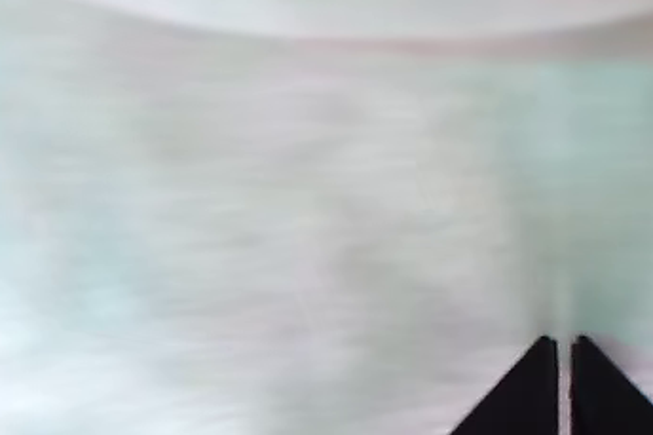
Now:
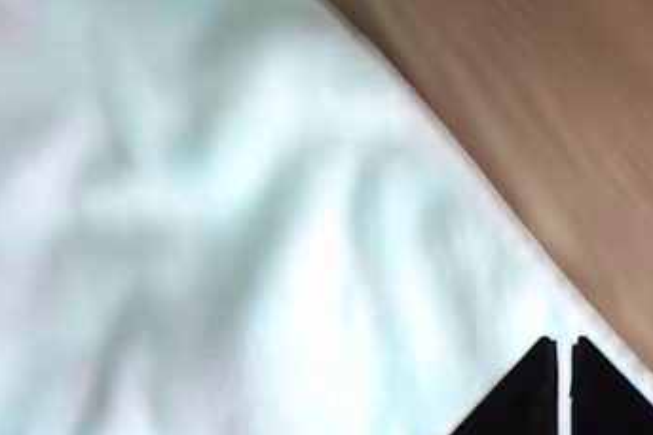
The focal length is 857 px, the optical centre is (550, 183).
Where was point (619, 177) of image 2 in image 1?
out of view
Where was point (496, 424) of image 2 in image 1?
on the gripper
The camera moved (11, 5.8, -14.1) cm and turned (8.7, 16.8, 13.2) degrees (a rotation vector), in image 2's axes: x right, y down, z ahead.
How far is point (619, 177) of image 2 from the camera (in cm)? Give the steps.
Same point in image 1: out of view, so can't triangulate
Depth ≈ 23.1 cm
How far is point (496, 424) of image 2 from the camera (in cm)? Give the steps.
Same point in image 1: it moves with the camera, so can't triangulate
Depth ≈ 10.0 cm
